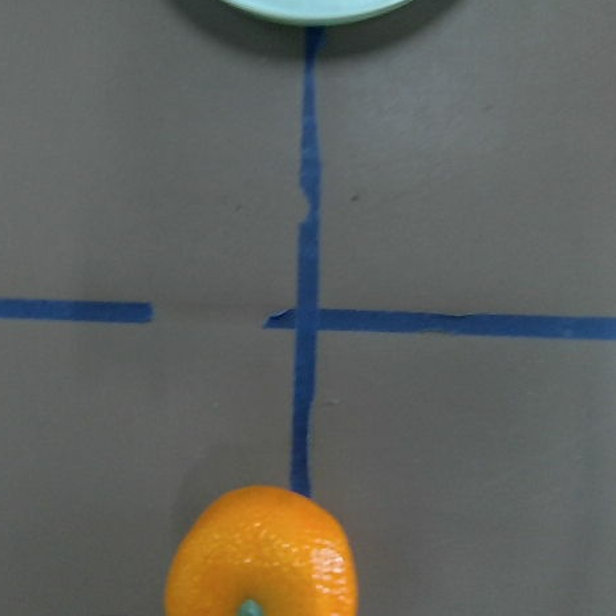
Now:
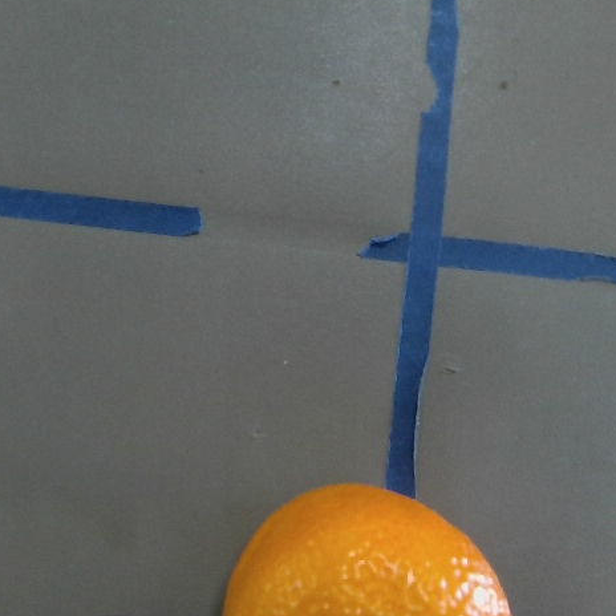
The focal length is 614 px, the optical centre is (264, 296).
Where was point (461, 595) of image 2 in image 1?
[303, 552]
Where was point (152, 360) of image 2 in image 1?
[125, 411]
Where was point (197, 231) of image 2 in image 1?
[150, 319]
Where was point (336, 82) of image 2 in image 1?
[238, 207]
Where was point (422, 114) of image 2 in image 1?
[299, 224]
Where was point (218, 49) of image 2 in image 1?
[156, 192]
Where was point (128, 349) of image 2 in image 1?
[109, 404]
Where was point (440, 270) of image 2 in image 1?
[318, 332]
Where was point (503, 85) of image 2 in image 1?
[356, 198]
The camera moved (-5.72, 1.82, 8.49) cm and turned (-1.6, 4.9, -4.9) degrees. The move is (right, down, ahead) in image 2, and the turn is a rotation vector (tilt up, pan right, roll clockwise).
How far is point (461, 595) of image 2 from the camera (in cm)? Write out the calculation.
In image 1: (303, 552)
Lens distortion: small
Corrected for the turn = (303, 552) rotated by (1.6, -4.9, 4.9) degrees = (229, 532)
Disparity in x = 229 - 461 = -232 px
Pixels from centre = 229 - 264 = -35 px
Depth = (focal length · move right - pixels from centre · move ahead) / disparity = (614 · (-5.72) - (-35) · 8.49) / (-232) = (-3512.08 - (-297.15)) / (-232) = -3214.93 / (-232) = 13.9 cm
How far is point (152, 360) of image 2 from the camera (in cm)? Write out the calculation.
In image 1: (125, 411)
Lens distortion: small
Corrected for the turn = (125, 411) rotated by (1.6, -4.9, 4.9) degrees = (61, 381)
Disparity in x = 61 - 152 = -91 px
Pixels from centre = 61 - 264 = -203 px
Depth = (focal length · move right - pixels from centre · move ahead) / disparity = (614 · (-5.72) - (-203) · 8.49) / (-91) = (-3512.08 - (-1723.47)) / (-91) = -1788.61 / (-91) = 19.7 cm
